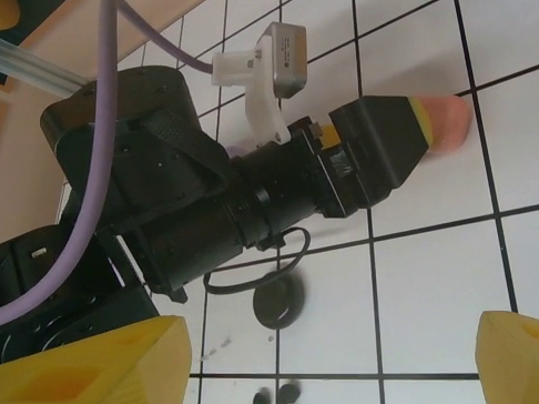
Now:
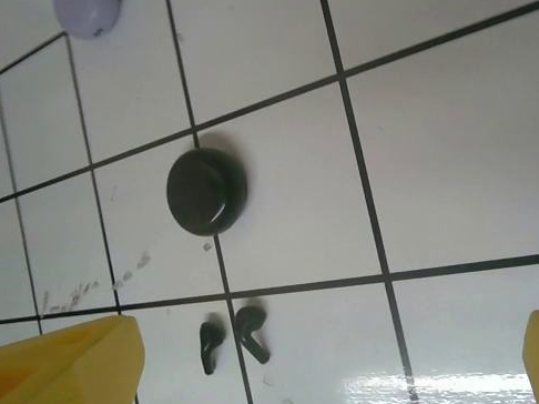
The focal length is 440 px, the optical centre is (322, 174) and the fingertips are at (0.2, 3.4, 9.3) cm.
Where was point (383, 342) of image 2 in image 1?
out of view
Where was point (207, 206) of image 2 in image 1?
[277, 309]
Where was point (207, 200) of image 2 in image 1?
[278, 305]
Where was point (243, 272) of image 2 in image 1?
[290, 360]
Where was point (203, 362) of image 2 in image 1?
out of view
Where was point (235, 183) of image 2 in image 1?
[297, 296]
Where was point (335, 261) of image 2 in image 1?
[349, 360]
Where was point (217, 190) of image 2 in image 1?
[285, 298]
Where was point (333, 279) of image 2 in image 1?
[346, 372]
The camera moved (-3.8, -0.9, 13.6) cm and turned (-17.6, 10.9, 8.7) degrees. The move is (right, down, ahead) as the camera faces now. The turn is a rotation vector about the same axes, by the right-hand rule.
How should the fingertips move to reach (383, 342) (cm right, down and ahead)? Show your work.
Match in image 1: out of view, so can't triangulate
Depth ≈ 21.2 cm
Right of the camera = (x - centre x) × depth / focal length = (383 - 322) × 21.2 / 440 = 2.9 cm
Down from the camera = (y - centre y) × depth / focal length = (342 - 174) × 21.2 / 440 = 8.1 cm
Offset = (right, down, depth) - fingertips = (2.9, 8.1, 21.2) - (0.2, 3.4, 9.3) = (2.7, 4.7, 11.9) cm
Between the fingers? no
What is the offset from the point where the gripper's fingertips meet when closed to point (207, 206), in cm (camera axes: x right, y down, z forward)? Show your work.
Match in image 1: (277, 309)
Lens distortion: small
With the camera's turn undone = (277, 309) rotated by (17.6, -10.9, -8.7) degrees = (204, 184)
Shift in y = 184 - 206 = -22 px
Pixels from centre = 184 - 174 = 10 px
Depth = (focal length × move down - pixels from centre × move ahead) / shift = (440 × (-0.9) - 10 × 13.6) / (-22) = (-396 - 136) / (-22) = -532 / (-22) = 24.2 cm
Right of the camera = (x - centre x) × depth / focal length = (207 - 322) × 24.2 / 440 = -6.3 cm
Down from the camera = (y - centre y) × depth / focal length = (206 - 174) × 24.2 / 440 = 1.8 cm
Offset = (right, down, depth) - fingertips = (-6.3, 1.8, 24.2) - (0.2, 3.4, 9.3) = (-6.5, -1.6, 14.9) cm
Between the fingers? no
